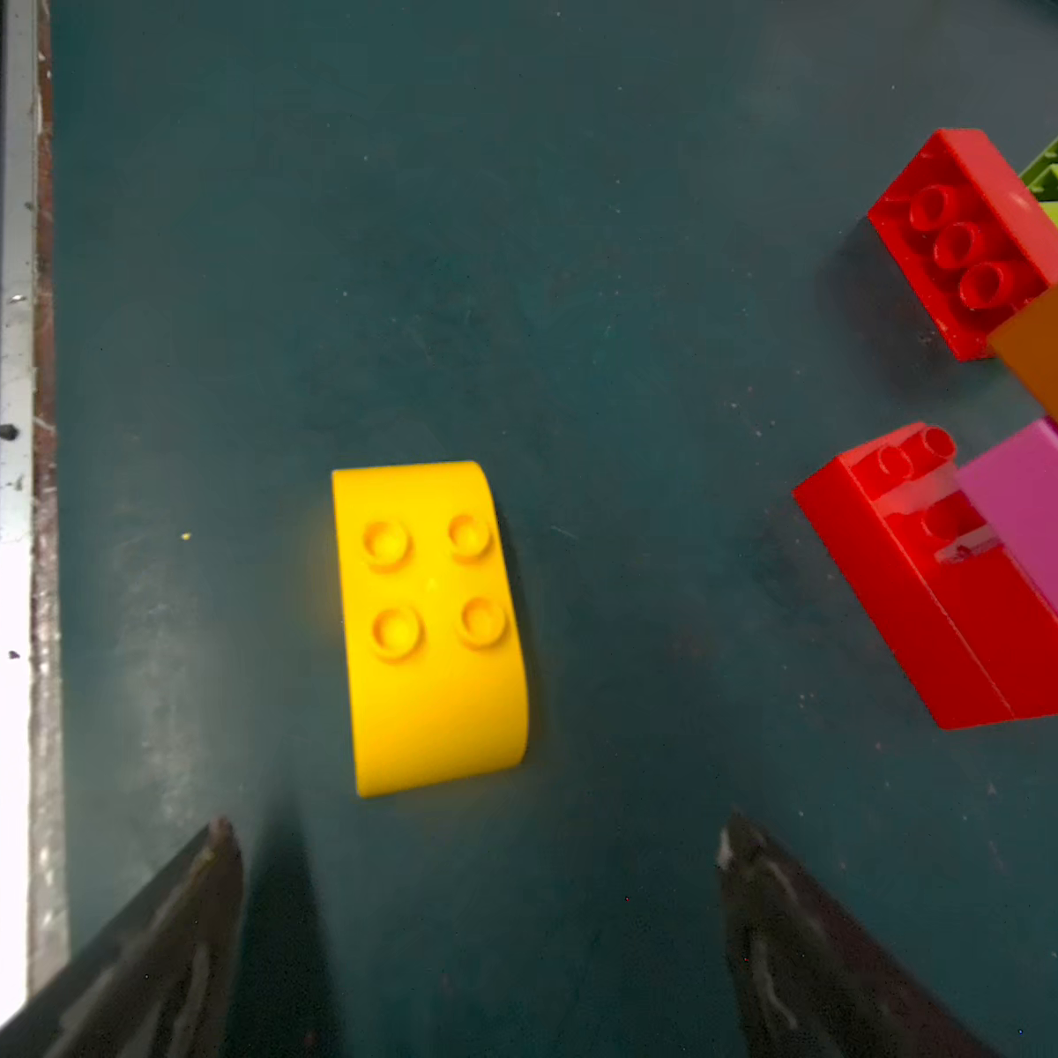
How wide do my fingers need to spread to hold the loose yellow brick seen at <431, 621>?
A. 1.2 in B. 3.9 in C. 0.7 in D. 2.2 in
A. 1.2 in
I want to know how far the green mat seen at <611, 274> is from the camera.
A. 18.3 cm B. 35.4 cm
A. 18.3 cm
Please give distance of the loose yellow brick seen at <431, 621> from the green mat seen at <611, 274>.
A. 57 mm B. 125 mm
B. 125 mm
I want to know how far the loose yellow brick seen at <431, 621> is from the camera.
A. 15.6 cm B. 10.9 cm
B. 10.9 cm
